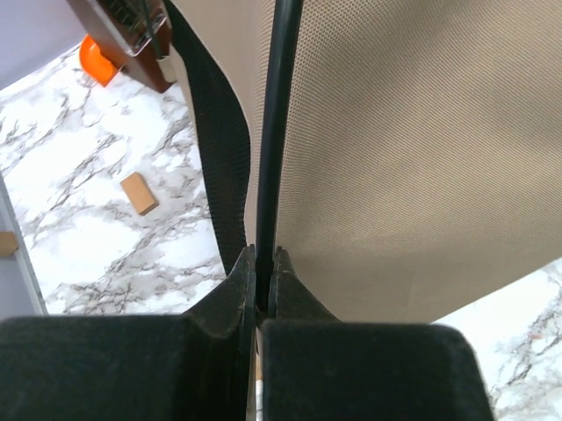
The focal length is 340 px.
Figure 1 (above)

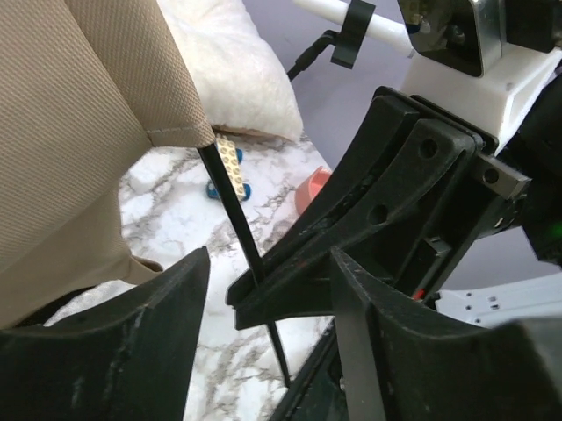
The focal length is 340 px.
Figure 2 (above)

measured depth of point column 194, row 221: 453 mm
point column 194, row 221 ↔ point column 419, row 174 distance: 362 mm
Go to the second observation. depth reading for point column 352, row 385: 101 mm
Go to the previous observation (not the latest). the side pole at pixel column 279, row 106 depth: 91 mm
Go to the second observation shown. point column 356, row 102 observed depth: 703 mm
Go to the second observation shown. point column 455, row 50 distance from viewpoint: 139 mm
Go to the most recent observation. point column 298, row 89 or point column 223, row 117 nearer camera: point column 223, row 117
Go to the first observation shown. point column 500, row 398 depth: 333 mm
